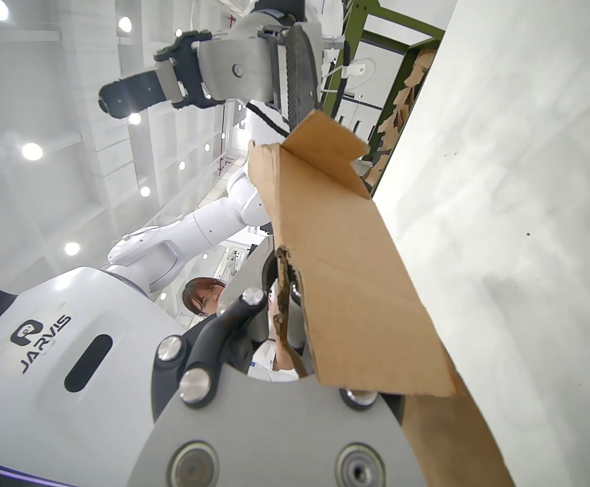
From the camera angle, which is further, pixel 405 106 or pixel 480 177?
pixel 405 106

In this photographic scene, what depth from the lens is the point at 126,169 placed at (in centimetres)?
441.6

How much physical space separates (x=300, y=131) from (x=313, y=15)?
16.6cm

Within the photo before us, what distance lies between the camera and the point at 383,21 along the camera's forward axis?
2.039ft

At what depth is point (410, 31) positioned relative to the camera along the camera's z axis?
0.62m

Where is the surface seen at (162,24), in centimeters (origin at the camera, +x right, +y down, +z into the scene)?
(-247.0, -427.8, 403.3)

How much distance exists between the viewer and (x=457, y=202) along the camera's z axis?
12.03 inches

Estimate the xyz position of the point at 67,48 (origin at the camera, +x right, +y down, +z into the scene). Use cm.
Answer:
(-338.8, -295.4, 298.4)

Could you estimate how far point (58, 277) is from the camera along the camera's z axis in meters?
0.34

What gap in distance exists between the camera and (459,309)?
271 mm

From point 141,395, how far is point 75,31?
5303 mm

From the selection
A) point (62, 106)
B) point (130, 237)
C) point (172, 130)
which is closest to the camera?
point (130, 237)

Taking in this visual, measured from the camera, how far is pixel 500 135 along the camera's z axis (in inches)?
9.84

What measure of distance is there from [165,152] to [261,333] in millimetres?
6198

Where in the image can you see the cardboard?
[341,276]

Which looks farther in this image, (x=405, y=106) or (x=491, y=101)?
(x=405, y=106)

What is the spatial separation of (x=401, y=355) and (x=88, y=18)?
18.397 ft

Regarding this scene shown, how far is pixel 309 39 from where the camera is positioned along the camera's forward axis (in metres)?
0.12
